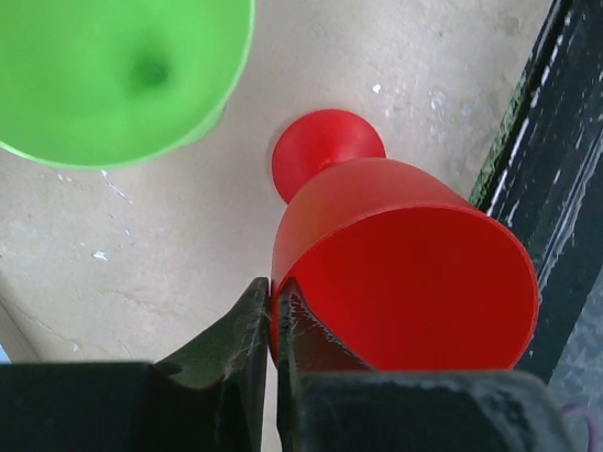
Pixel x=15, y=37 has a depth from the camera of 13.2 cm.
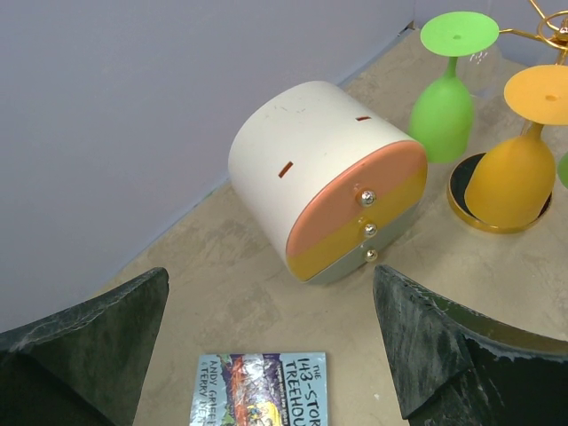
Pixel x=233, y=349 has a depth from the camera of 54.9 cm.
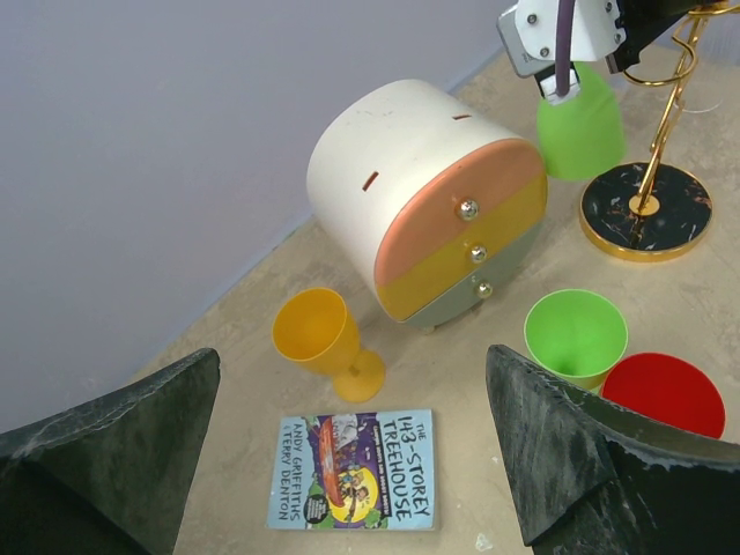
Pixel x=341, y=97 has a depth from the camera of 71.6 cm.
